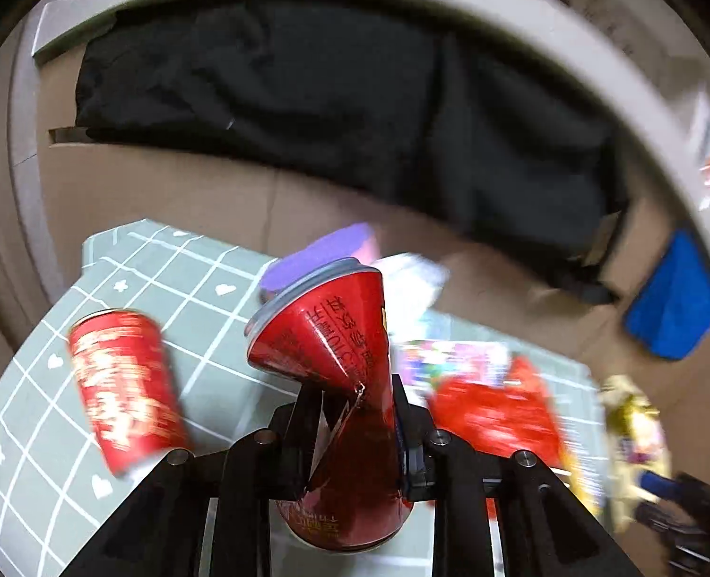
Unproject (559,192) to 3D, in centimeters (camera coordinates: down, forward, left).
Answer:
(-9.0, 20.5, -18.4)

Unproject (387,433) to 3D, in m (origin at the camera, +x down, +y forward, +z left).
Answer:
(0.040, 0.073, -0.009)

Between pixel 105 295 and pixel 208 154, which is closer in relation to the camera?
pixel 105 295

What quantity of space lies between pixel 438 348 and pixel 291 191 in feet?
0.630

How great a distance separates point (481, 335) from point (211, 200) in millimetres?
328

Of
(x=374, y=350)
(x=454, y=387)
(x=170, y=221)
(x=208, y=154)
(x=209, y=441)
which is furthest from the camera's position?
(x=170, y=221)

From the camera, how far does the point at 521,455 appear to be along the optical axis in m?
0.062

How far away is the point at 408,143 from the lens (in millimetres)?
205

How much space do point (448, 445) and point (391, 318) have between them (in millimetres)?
166

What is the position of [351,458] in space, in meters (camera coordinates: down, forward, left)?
(0.046, 0.069, 0.001)

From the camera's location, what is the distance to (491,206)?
223 millimetres

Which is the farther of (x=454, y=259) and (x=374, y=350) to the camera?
(x=454, y=259)

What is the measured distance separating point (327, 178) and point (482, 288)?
195 millimetres

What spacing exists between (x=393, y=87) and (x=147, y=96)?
245mm

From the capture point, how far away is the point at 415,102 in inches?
7.21

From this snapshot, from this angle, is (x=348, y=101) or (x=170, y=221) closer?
(x=348, y=101)

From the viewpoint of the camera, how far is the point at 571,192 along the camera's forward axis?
0.201 meters

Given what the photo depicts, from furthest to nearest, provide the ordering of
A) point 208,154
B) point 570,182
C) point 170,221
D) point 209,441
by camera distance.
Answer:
1. point 170,221
2. point 208,154
3. point 570,182
4. point 209,441

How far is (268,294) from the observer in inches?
8.64

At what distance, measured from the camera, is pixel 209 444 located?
0.458ft

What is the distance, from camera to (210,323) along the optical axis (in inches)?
8.12

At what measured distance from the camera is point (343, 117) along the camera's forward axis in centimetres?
20.0

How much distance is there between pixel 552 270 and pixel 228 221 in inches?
13.26
